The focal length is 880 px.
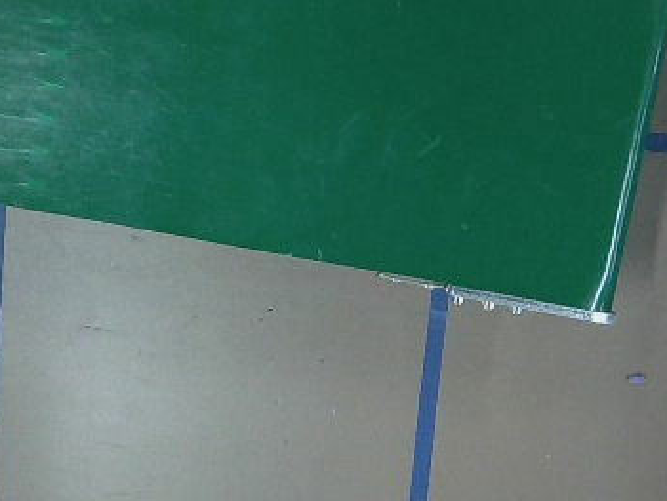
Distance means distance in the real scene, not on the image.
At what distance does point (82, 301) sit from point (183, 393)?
0.247ft

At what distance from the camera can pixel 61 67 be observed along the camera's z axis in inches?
16.35

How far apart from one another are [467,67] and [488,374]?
18.0 centimetres

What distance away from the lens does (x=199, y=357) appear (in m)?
0.50

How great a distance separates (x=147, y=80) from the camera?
16.25 inches

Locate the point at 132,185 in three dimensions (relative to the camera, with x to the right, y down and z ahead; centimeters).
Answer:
(-9.3, -3.0, 41.8)

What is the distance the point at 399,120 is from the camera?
406 mm

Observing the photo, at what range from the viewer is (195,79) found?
0.41 m

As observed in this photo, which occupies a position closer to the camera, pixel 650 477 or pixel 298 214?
pixel 298 214

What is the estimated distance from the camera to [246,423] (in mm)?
502

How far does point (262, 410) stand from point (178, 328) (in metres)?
0.07

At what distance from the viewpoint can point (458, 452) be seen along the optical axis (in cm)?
49.8

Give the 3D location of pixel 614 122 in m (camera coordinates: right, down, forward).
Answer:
(0.130, -0.059, 0.398)

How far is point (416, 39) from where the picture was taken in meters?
0.40

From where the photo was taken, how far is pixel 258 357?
497 mm

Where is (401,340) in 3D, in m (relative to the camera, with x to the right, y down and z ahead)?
(0.038, 0.050, 0.491)

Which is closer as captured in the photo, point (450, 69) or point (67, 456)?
point (450, 69)

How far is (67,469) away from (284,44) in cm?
27.5

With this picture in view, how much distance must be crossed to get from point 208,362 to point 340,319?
0.254 feet

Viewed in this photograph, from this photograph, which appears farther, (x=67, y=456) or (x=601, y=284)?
(x=67, y=456)

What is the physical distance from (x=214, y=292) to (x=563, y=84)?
22.0 cm
